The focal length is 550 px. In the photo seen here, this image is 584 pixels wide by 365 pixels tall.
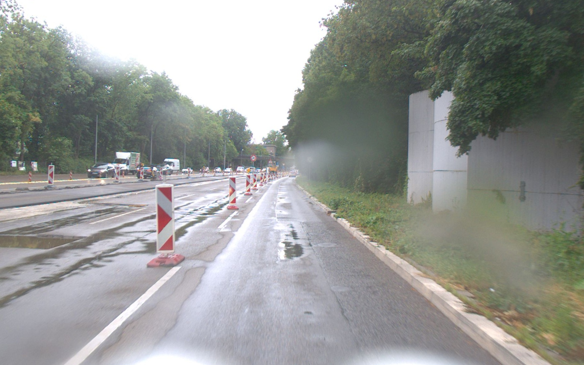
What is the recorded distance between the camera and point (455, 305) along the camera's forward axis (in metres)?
6.02

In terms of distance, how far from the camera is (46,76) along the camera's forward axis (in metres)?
54.6

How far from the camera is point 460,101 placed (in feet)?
36.2

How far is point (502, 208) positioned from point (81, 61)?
59.7 metres

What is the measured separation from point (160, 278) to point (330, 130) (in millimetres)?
31254

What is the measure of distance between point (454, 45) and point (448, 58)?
48cm

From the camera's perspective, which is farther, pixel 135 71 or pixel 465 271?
pixel 135 71

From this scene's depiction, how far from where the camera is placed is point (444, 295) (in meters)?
6.51

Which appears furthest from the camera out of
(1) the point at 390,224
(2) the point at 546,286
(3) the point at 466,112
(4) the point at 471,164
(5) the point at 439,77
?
(4) the point at 471,164

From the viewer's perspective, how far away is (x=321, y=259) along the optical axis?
9923 mm

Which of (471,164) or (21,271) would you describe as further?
(471,164)

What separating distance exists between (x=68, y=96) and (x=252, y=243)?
57420 mm

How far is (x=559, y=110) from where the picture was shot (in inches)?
414

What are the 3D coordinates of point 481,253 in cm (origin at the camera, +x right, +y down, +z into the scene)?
(322, 115, 933)

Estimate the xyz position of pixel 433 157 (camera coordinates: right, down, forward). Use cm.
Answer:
(536, -91, 2073)

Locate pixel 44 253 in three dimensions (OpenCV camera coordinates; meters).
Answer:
(-4.49, 1.22, 9.96)

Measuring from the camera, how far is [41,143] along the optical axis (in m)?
57.8

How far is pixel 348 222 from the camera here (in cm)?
1580

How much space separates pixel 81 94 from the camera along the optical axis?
6445cm

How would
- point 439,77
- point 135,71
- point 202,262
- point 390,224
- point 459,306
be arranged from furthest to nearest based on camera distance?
point 135,71
point 390,224
point 439,77
point 202,262
point 459,306

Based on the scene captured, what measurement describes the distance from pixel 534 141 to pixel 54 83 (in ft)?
182

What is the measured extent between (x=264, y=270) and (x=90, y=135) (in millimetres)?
67365

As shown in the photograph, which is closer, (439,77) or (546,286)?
(546,286)
